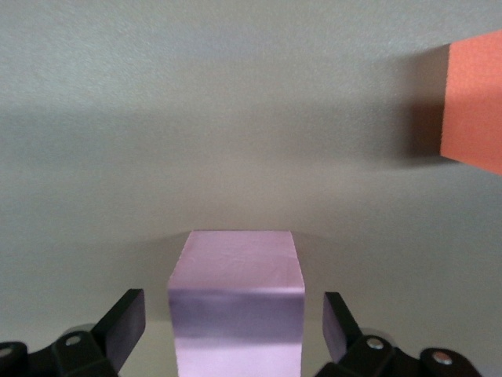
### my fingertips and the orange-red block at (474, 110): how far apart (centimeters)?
15.3

